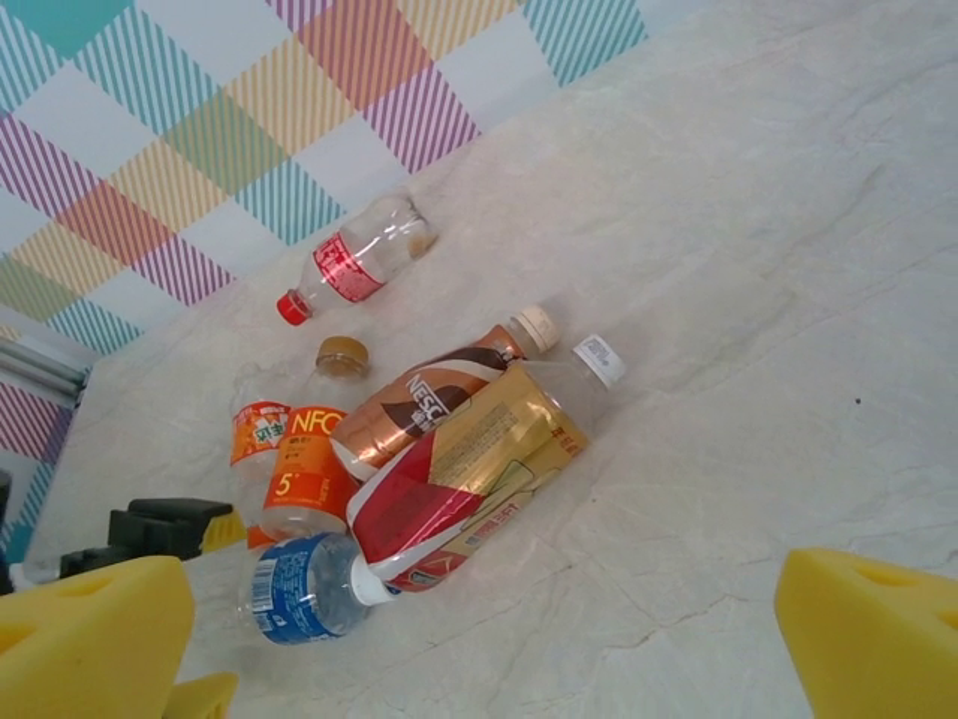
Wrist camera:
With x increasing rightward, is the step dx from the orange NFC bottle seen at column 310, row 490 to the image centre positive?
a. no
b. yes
b
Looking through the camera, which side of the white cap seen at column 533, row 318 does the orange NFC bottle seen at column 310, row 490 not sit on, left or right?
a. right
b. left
a
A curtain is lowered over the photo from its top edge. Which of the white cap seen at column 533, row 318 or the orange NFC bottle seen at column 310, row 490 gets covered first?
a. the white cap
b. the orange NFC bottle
a
